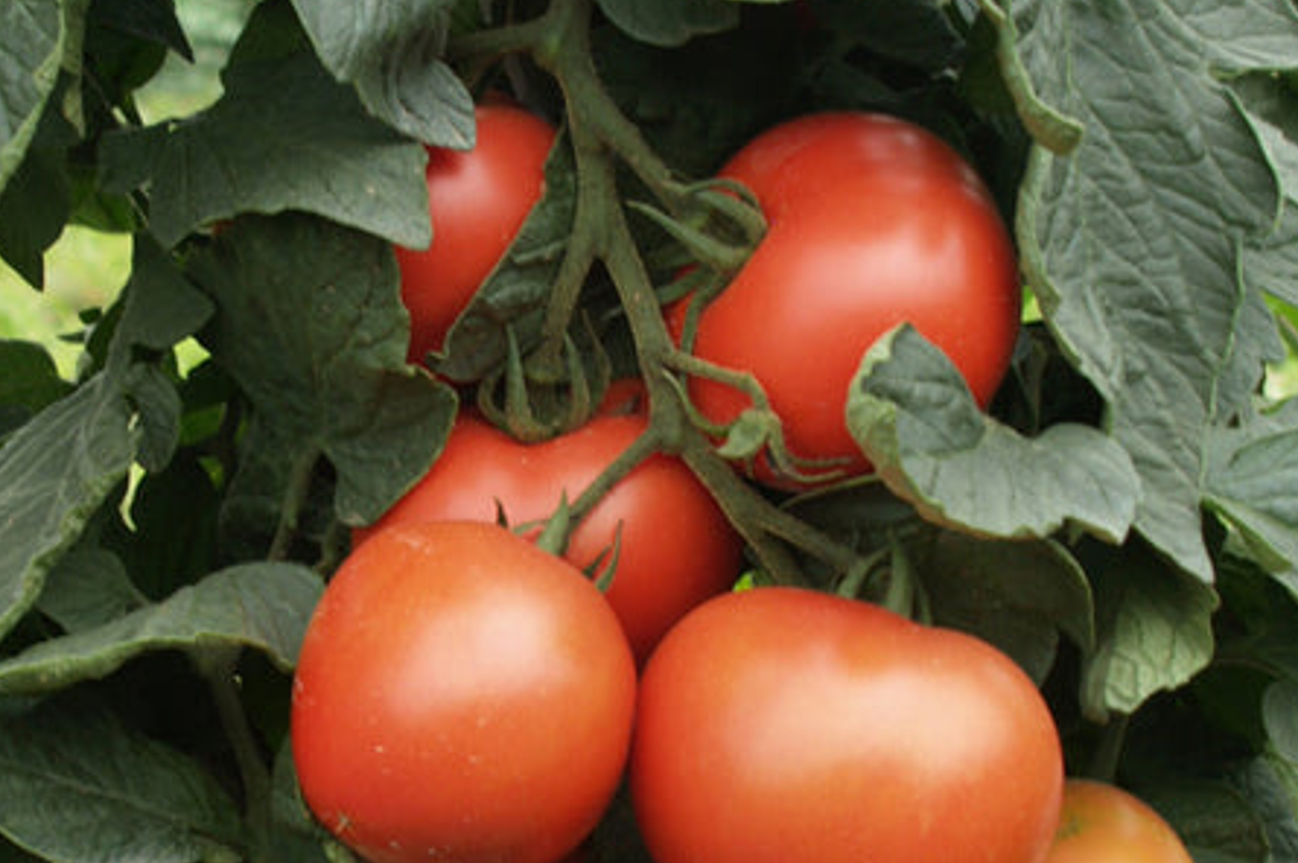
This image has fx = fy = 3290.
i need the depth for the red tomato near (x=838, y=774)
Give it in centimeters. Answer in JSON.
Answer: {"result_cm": 52.1}
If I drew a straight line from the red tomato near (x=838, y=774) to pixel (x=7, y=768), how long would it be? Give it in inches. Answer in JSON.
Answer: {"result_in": 5.7}
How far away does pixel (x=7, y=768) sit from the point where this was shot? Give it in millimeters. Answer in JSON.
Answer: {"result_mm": 564}
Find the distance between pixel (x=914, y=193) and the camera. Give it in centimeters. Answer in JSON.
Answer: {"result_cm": 54.5}
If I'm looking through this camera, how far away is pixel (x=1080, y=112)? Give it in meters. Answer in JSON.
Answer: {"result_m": 0.531}
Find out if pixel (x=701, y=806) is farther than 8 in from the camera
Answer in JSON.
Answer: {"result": true}
